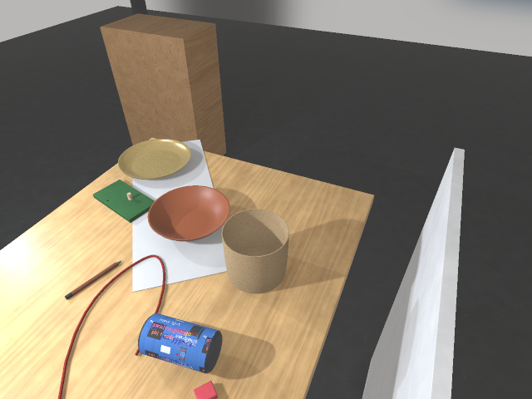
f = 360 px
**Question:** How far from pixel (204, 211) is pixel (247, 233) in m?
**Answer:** 0.164

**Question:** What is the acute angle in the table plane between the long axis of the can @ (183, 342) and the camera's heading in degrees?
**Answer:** 74

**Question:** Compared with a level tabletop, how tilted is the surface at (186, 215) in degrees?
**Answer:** 0

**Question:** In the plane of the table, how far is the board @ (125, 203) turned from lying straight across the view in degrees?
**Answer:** 38

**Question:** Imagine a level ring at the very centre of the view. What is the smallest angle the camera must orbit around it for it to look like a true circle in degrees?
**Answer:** 50

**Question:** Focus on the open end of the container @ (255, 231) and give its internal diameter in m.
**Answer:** 0.123

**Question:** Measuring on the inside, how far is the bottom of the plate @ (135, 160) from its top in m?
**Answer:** 0.020

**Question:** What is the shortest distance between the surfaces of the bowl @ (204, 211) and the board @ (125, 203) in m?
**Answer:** 0.034

